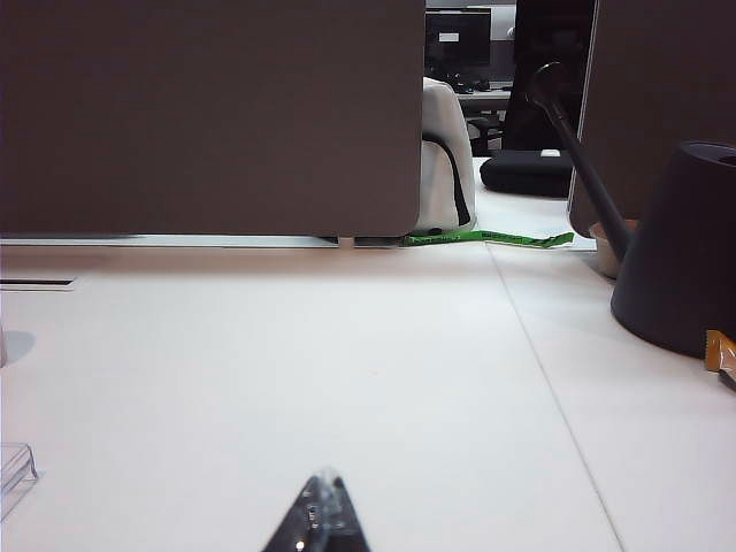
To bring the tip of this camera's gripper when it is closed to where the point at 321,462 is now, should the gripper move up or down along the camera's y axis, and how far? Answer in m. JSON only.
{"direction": "down", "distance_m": 0.088}

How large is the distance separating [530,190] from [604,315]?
50.5cm

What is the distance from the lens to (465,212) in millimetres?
769

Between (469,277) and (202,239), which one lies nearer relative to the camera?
(469,277)

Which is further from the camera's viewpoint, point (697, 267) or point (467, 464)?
point (697, 267)

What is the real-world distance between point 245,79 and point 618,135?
463 mm

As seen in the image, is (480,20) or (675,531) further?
(480,20)

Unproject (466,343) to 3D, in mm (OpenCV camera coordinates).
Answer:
(86, 65, 493)

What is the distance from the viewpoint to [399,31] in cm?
61.3

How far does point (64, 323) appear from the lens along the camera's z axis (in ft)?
1.757

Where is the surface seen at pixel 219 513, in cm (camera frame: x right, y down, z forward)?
(-9.2, 14.2, 31.1)

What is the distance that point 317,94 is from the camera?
64.3cm

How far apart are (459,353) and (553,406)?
0.098m

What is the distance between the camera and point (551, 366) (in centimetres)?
45.6

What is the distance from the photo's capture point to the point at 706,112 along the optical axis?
2.056 ft

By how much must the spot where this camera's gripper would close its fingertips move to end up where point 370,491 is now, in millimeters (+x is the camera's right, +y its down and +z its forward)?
(7, 98, 230)

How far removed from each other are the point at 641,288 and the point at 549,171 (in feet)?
1.712

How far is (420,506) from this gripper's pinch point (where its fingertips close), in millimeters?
244

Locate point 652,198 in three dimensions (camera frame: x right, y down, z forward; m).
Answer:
(0.266, -0.073, 0.503)

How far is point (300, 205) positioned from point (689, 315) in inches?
18.24

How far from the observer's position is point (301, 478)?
0.335 meters

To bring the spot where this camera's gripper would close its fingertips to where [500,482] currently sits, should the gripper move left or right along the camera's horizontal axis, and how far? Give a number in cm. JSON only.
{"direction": "right", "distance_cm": 8.9}

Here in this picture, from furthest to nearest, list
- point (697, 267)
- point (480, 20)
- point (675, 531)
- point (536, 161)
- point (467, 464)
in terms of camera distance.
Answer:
point (480, 20), point (536, 161), point (697, 267), point (467, 464), point (675, 531)

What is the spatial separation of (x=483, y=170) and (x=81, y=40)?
0.713m

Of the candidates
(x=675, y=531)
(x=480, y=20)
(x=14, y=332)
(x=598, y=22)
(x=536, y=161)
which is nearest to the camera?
(x=675, y=531)

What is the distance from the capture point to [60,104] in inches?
25.97

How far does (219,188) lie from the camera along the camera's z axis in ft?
2.280
